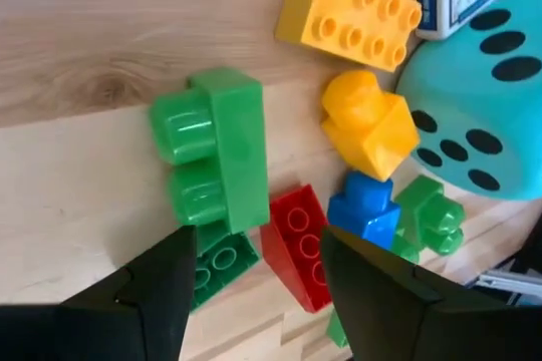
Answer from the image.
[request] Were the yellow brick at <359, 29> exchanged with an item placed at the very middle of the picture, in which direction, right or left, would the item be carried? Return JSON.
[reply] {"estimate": "right"}
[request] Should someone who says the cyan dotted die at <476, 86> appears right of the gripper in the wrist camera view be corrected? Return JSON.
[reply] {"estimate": "no"}
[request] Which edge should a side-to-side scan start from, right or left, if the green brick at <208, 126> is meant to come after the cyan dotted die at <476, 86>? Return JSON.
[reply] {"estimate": "right"}
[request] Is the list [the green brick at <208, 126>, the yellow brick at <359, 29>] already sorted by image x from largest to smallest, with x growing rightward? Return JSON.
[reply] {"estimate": "no"}
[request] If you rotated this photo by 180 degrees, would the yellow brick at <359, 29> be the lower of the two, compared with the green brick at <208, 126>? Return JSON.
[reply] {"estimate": "yes"}
